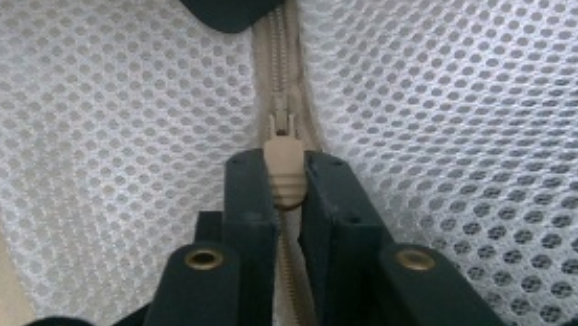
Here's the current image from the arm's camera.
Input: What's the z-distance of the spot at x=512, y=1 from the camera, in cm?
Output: 11.1 centimeters
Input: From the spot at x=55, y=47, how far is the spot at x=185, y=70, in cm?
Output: 3.2 centimeters
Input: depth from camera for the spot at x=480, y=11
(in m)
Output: 0.108 meters
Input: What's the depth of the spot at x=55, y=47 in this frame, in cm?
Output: 10.3 centimeters
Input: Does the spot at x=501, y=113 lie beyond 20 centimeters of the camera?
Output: no
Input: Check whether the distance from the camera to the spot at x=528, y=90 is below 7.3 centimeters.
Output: no
